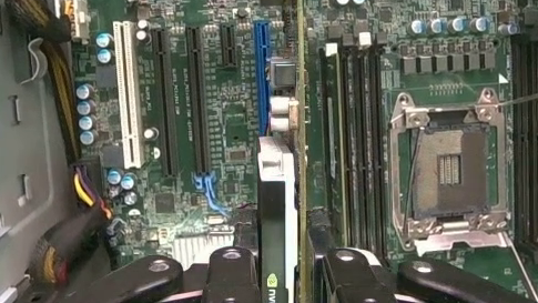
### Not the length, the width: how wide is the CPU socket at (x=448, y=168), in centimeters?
7.7

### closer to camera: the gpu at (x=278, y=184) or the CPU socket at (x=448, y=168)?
gpu

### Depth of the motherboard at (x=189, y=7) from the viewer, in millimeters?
264

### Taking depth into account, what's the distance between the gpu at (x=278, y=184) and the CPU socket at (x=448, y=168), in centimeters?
18.5

